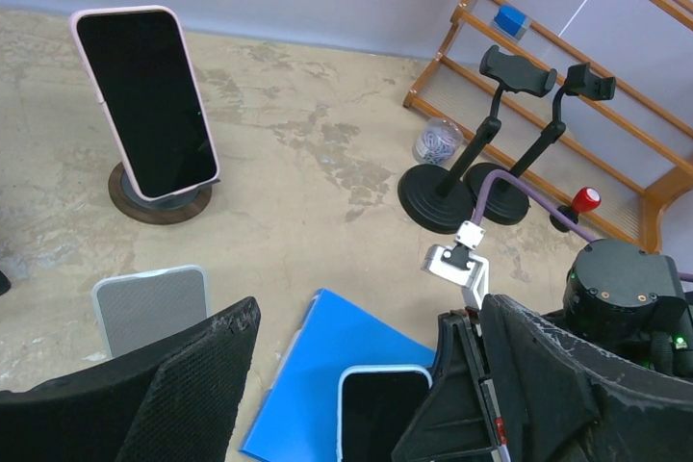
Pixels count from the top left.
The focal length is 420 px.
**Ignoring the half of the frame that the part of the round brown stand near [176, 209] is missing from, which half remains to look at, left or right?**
Left

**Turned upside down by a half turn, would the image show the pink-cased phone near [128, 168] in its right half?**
Yes

